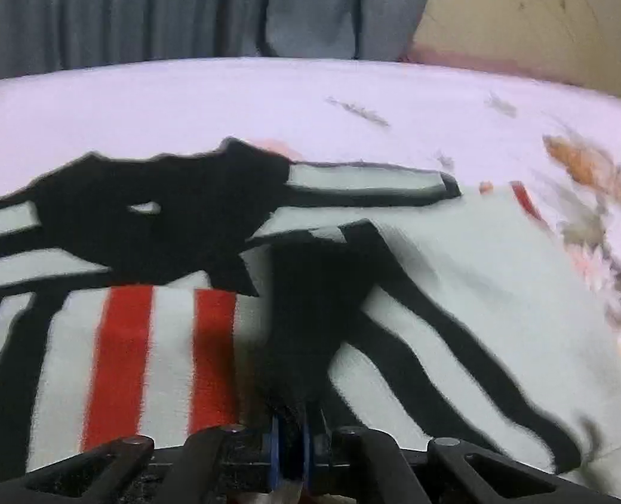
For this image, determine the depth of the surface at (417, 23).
147.0 centimetres

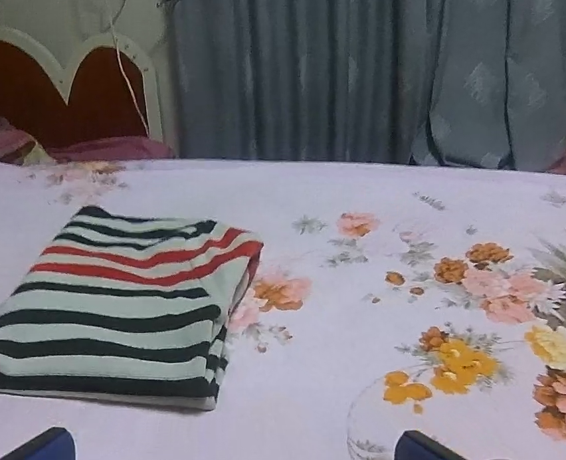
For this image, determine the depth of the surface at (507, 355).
38.6 centimetres

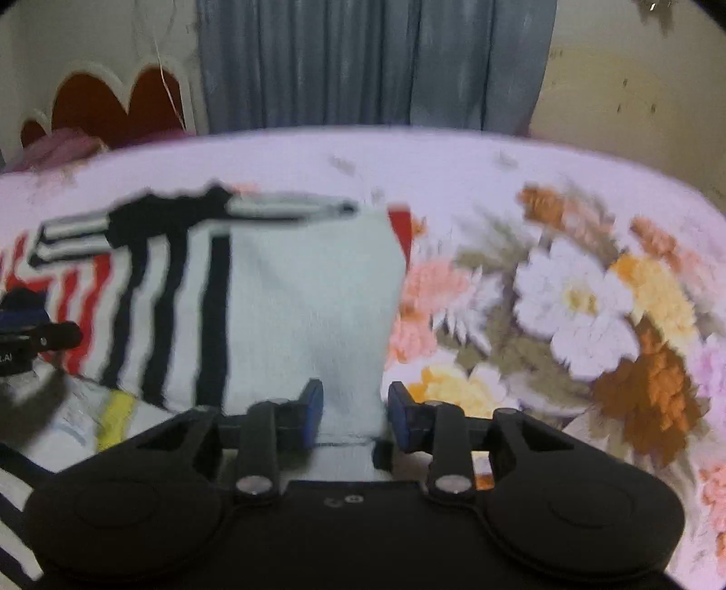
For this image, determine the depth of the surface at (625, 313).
21.3 centimetres

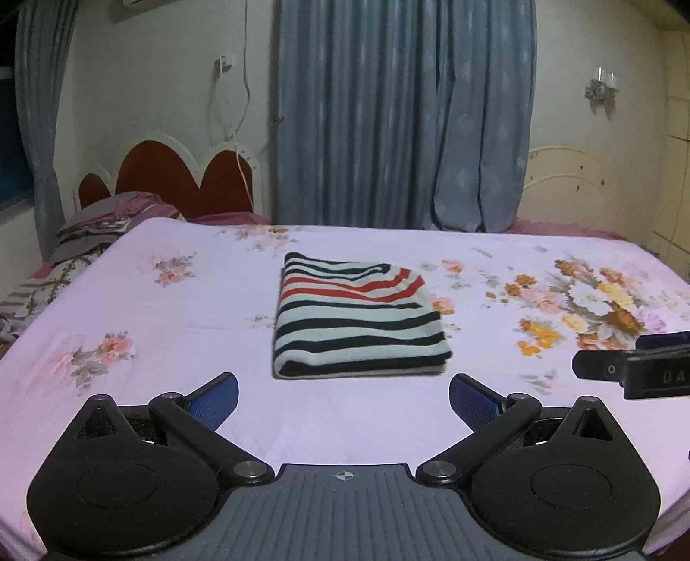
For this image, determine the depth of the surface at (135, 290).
51.7 centimetres

